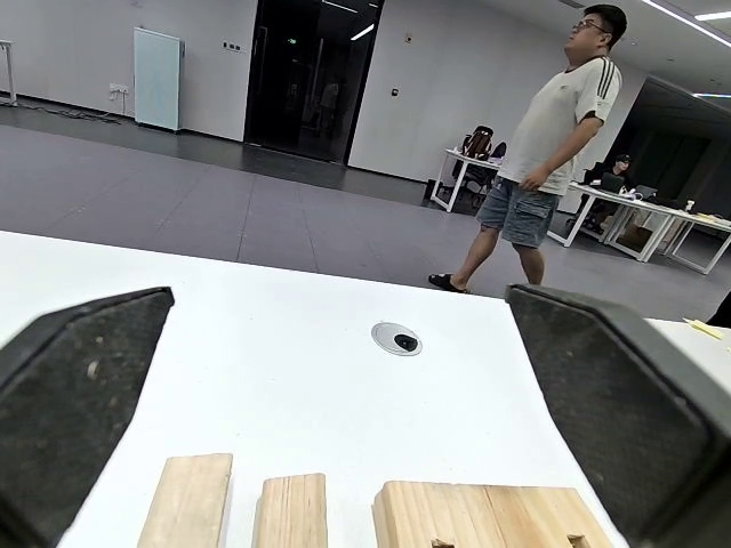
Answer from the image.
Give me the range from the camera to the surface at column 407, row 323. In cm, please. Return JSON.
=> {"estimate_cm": 44.5}
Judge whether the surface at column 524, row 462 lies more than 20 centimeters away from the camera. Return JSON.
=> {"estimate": true}
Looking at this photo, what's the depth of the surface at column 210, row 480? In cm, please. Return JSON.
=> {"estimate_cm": 19.4}
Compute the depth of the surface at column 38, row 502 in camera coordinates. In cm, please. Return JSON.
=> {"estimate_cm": 5.0}
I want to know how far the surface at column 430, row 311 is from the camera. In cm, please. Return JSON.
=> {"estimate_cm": 49.0}
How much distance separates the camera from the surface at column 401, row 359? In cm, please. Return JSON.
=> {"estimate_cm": 37.4}
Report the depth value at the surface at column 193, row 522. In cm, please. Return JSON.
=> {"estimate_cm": 17.2}
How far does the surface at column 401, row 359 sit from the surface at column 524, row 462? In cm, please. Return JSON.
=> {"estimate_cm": 14.3}
